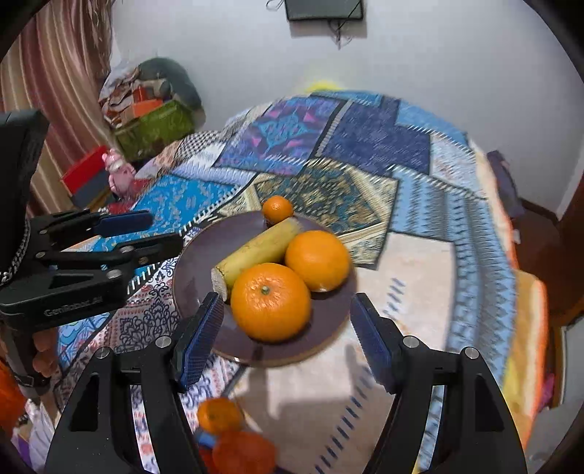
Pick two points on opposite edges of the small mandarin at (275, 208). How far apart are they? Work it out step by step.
Physical size ≈ 3.4 cm
Endpoints: (264, 215), (289, 202)
Size in the image = √((289 − 264)² + (215 − 202)²) = 28 px
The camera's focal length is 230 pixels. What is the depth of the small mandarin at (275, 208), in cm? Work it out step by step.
Distance = focal length × physical size ÷ size in the image = 230 × 3.4 ÷ 28 = 27.9 cm
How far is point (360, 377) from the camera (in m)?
0.161
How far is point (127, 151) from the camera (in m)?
1.231
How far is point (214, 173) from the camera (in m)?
0.419
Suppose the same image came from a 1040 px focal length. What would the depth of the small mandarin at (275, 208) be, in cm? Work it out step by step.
Distance = focal length × physical size ÷ size in the image = 1040 × 3.4 ÷ 28 = 126.3 cm
